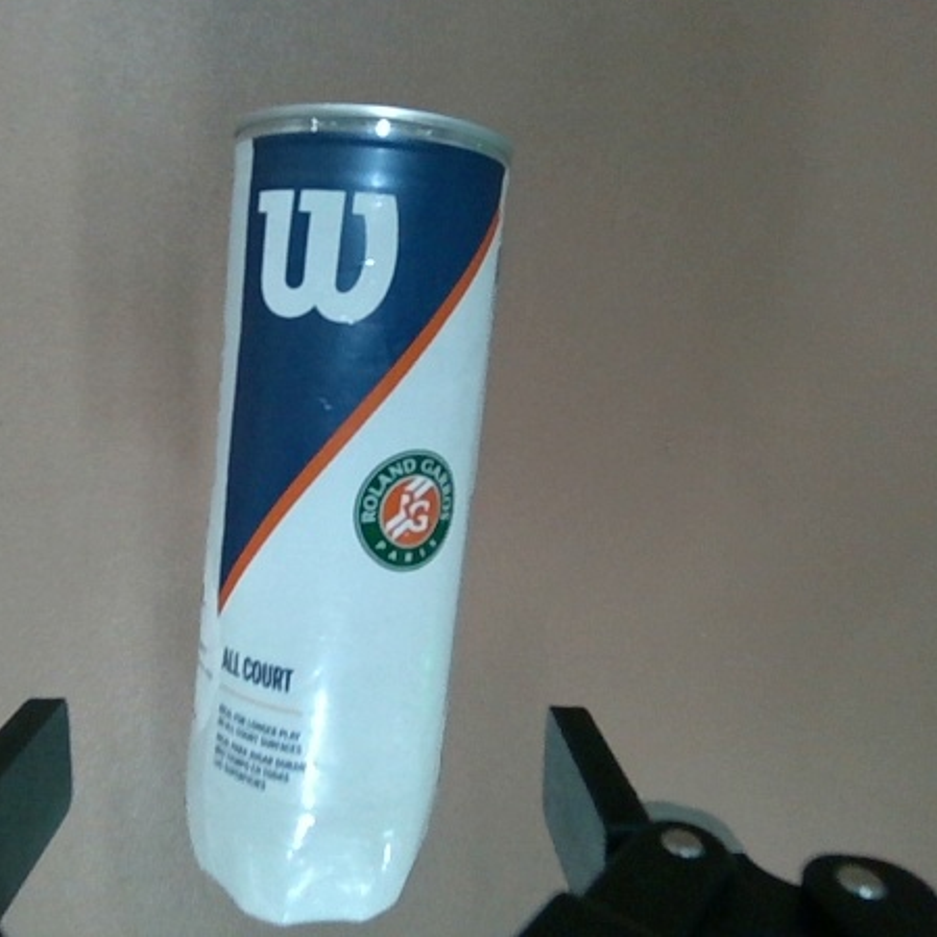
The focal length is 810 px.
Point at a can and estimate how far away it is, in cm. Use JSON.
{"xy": [364, 243], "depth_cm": 18.6}
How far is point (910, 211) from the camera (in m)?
0.282
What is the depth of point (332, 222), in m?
0.187
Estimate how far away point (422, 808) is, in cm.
22.4
